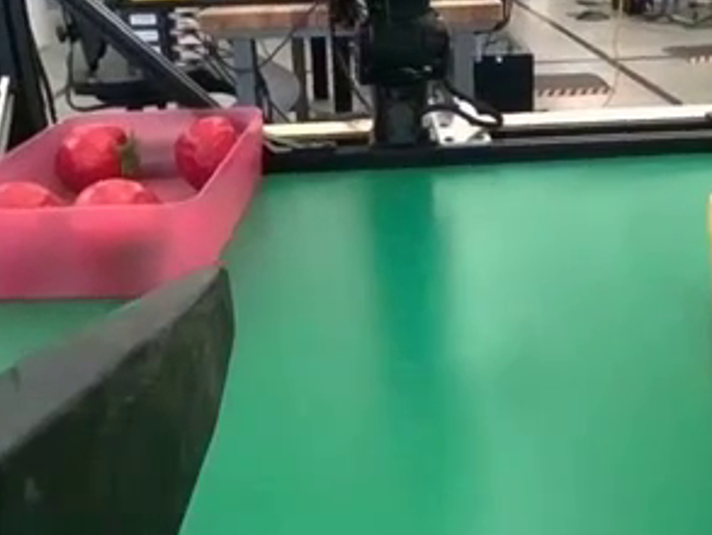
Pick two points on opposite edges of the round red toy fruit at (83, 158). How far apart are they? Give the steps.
Actual size ≈ 6.5 cm
Edges: (57, 166), (131, 144)
Size in pixels = √((131 - 57)² + (166 - 144)²) = 77 px
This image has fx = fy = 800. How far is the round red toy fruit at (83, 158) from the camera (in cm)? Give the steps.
Distance = focal length × actual size / size in pixels = 800 × 6.5 / 77 = 67.5 cm
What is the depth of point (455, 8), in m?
2.035
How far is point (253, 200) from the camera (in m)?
0.703
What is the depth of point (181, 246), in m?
0.536
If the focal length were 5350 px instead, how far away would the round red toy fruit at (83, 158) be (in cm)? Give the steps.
Distance = focal length × actual size / size in pixels = 5350 × 6.5 / 77 = 451.6 cm
